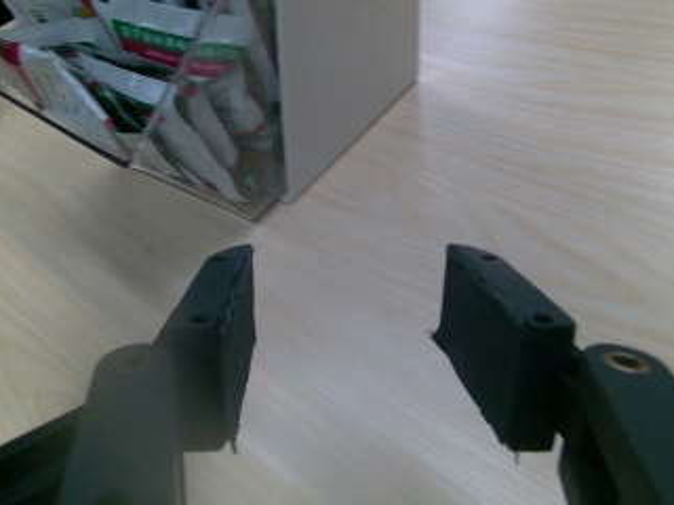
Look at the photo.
Prompt: If you stretched a string from pixel (x=125, y=87) straight to pixel (x=38, y=272), how long would it be (mm)?
Response: 129 mm

Prompt: For my depth test, please say which of pixel (x=125, y=87) and pixel (x=335, y=186) is the farther object.
Response: pixel (x=335, y=186)

Prompt: Measure pixel (x=641, y=409) to pixel (x=125, y=310), straight line. Answer in mm.
Response: 210 mm

Prompt: Need the closer of pixel (x=125, y=310) and pixel (x=641, y=409) to the camera.
Response: pixel (x=641, y=409)

Prompt: Estimate depth: pixel (x=11, y=295). Answer in mm.
Response: 230 mm

